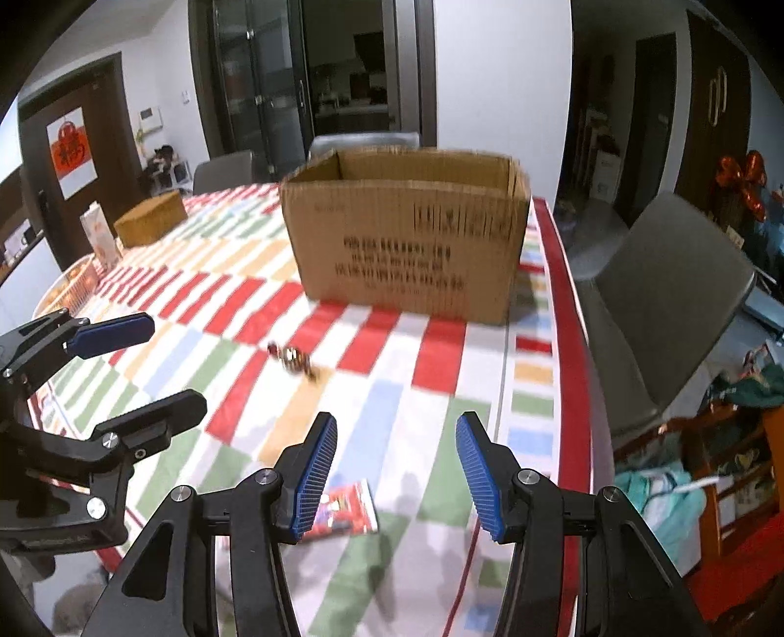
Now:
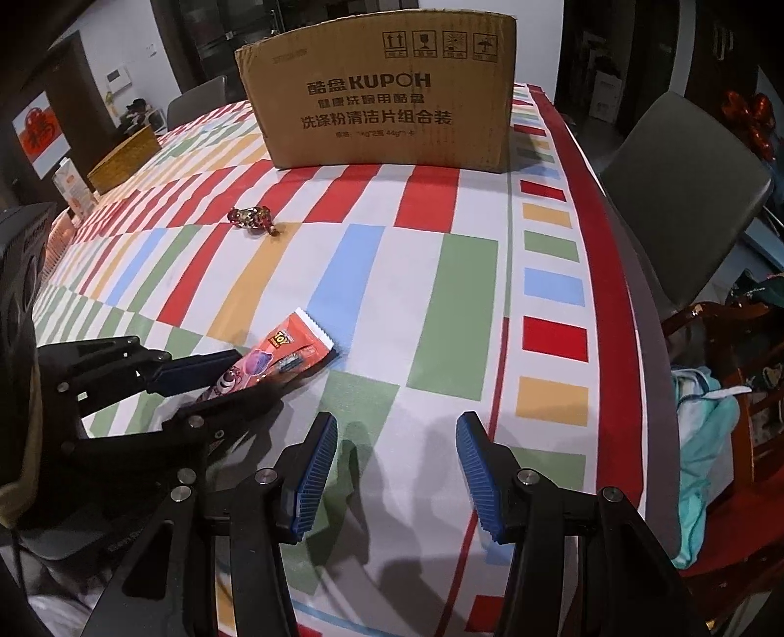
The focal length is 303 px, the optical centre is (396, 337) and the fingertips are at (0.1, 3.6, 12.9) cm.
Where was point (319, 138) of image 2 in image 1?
[348, 282]
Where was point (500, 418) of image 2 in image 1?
[481, 541]
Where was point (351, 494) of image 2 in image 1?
[370, 596]
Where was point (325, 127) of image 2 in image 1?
[355, 277]
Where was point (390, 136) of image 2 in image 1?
[411, 294]
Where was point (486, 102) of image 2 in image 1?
[495, 276]
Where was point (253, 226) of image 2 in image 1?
[291, 365]
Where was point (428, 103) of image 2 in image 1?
[446, 271]
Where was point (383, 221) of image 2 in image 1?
[402, 379]
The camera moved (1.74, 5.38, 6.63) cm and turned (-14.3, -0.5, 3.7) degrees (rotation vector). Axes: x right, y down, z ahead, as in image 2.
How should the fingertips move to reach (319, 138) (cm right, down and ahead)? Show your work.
In image 1: (348, 282)
Lens distortion: too large to triangulate
Depth by eye ≈ 23.2 cm
Right of the camera ≈ -7.2 cm
Down from the camera ≈ -18.6 cm
Offset = (right, down, depth) - fingertips = (-7.2, -18.6, 23.2) - (0.1, 3.6, 12.9) = (-7.3, -22.2, 10.3) cm
Is that point where the fingertips would close? no
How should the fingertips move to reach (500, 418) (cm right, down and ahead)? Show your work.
In image 1: (481, 541)
Lens distortion: too large to triangulate
Depth by eye ≈ 13.6 cm
Right of the camera ≈ 5.0 cm
Down from the camera ≈ 3.9 cm
Offset = (right, down, depth) - fingertips = (5.0, 3.9, 13.6) - (0.1, 3.6, 12.9) = (4.9, 0.3, 0.7) cm
Is that point where the fingertips would close? maybe
